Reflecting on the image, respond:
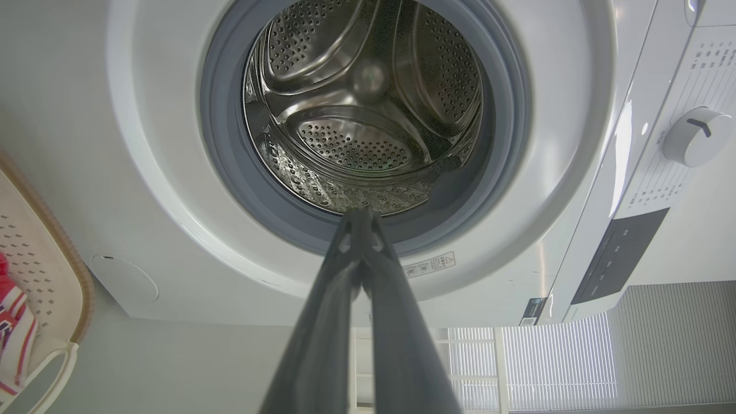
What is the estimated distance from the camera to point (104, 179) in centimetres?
33.5

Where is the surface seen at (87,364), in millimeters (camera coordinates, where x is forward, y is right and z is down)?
(450, -466, 275)

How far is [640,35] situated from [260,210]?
1.382 feet

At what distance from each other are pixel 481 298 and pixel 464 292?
0.092 ft

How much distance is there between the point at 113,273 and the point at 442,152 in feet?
2.267

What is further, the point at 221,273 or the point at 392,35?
the point at 392,35

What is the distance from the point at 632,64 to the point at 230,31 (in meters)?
0.360

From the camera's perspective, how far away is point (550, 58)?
251 mm

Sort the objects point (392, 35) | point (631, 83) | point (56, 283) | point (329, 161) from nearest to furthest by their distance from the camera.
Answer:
point (631, 83), point (56, 283), point (392, 35), point (329, 161)

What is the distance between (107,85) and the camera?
271mm

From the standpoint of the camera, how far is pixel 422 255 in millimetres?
391

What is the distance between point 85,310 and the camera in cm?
32.6

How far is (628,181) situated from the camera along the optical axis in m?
0.297

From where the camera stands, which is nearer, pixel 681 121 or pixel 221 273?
pixel 681 121

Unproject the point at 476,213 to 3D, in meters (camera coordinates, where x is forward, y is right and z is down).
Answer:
(0.344, 0.134, 0.016)

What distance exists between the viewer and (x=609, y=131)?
26.8 centimetres

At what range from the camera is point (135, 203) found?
351mm

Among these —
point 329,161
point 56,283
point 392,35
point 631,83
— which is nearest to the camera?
point 631,83

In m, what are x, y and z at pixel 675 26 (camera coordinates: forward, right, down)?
(0.218, 0.258, -0.146)

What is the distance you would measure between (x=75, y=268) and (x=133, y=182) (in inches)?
4.72

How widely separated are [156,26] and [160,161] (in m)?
0.148

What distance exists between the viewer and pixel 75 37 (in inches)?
9.77

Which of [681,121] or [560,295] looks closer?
[681,121]
